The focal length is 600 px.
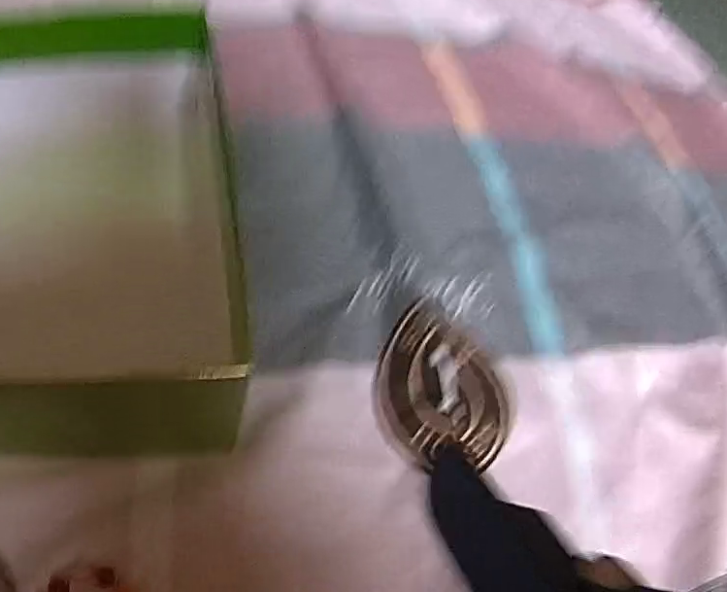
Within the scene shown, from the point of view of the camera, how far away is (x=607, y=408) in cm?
28.6

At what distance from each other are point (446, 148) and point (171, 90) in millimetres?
170

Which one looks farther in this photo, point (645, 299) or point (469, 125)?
point (469, 125)

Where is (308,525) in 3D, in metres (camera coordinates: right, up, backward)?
(-0.018, -0.088, -0.219)

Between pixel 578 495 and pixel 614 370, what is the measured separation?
75mm

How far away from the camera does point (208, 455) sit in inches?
8.80

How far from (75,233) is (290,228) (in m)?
0.107

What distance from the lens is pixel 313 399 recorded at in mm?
249

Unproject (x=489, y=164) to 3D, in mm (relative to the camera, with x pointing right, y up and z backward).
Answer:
(82, 80, -367)

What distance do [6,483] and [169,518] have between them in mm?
66

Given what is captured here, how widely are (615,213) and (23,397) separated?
0.357m

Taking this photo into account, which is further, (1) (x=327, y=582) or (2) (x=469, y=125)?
(2) (x=469, y=125)

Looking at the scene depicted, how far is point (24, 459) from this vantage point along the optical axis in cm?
20.0

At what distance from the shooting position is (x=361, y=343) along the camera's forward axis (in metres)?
0.270

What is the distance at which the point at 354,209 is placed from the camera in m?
0.313

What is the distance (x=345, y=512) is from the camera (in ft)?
0.741

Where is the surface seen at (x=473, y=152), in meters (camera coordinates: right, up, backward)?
(0.072, 0.089, -0.370)

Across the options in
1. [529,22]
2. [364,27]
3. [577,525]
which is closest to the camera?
[577,525]

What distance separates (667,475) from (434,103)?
27.1 centimetres

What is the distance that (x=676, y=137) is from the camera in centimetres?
46.3

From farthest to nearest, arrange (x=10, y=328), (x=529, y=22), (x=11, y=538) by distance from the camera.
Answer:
(x=529, y=22), (x=10, y=328), (x=11, y=538)

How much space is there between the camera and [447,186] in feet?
1.134

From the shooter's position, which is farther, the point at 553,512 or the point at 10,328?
the point at 553,512
